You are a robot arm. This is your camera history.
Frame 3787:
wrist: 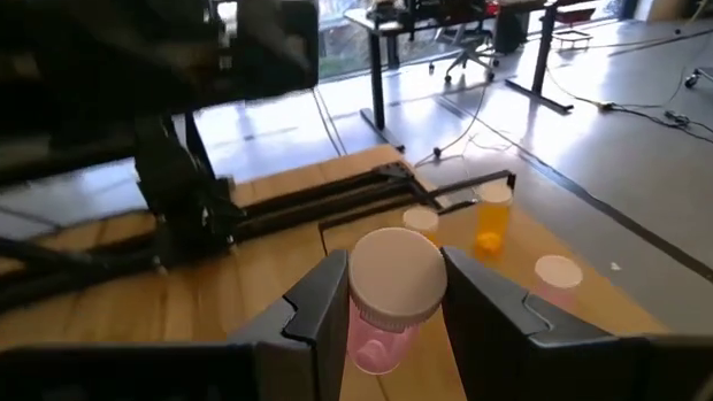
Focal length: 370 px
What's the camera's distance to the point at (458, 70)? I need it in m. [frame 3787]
3.7 metres.
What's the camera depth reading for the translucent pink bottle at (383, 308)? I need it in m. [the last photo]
0.1 metres.
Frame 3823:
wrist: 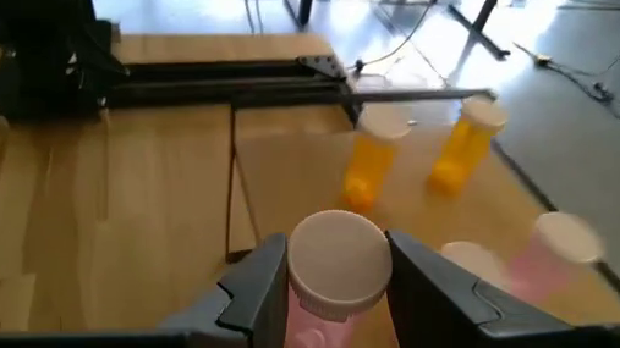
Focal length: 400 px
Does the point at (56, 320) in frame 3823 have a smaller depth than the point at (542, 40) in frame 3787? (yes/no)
Yes.
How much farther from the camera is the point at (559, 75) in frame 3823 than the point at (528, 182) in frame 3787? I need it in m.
0.6 metres.
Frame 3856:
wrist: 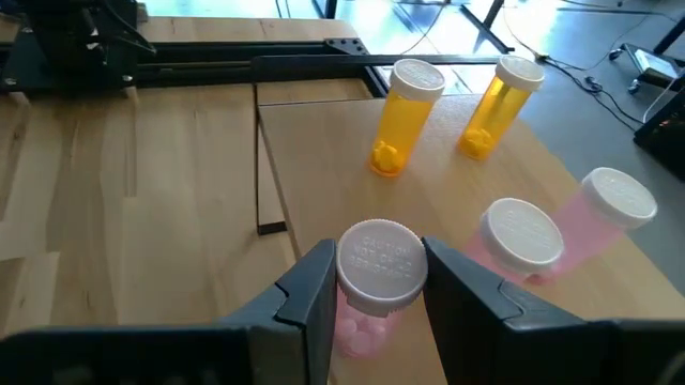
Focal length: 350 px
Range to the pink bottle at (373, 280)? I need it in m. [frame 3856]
0.1 metres.
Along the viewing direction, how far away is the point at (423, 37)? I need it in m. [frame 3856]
2.6 metres.
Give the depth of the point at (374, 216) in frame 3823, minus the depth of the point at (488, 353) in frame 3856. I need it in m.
0.2 metres.
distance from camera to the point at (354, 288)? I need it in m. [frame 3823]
0.1 metres.
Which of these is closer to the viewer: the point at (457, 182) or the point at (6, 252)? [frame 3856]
The point at (457, 182).
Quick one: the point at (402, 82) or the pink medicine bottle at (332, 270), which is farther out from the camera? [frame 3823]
The point at (402, 82).
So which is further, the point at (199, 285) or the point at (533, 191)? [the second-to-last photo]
The point at (533, 191).
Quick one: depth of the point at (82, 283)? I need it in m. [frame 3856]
0.3 metres.
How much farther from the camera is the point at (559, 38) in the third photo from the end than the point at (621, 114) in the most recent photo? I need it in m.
1.5 metres.
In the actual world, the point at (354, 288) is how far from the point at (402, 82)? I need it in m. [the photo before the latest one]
2.4 metres.
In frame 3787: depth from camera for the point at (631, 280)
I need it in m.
1.5 metres.
